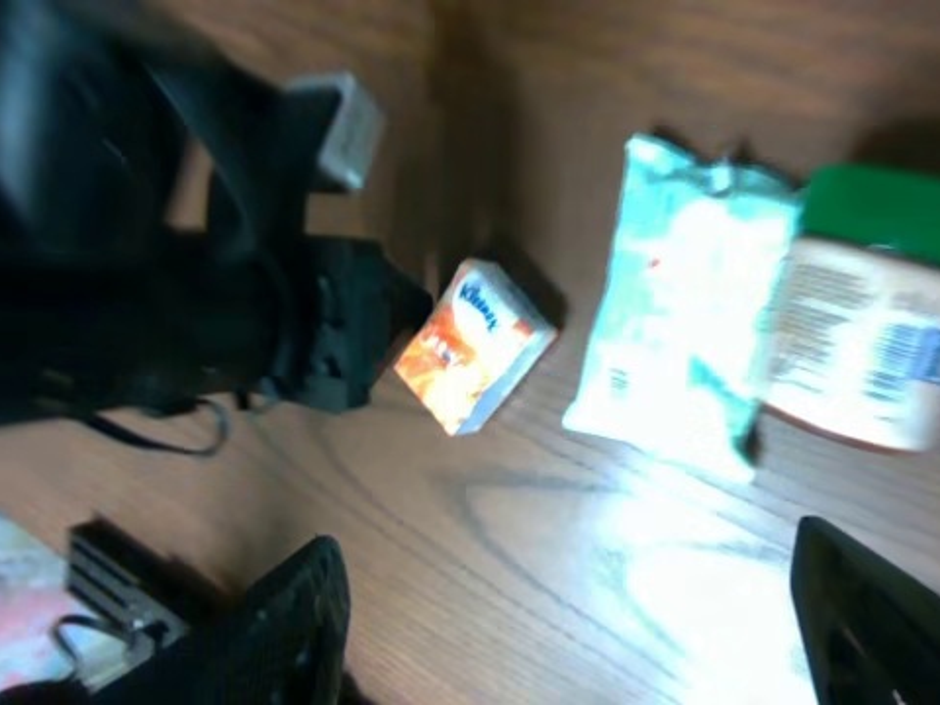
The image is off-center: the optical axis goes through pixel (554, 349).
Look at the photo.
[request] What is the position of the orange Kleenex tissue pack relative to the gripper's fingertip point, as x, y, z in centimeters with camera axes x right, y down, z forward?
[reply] (-3.6, -3.8, 20.7)
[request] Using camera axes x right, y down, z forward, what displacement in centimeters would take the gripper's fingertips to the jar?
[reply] (10.2, -6.4, 9.1)
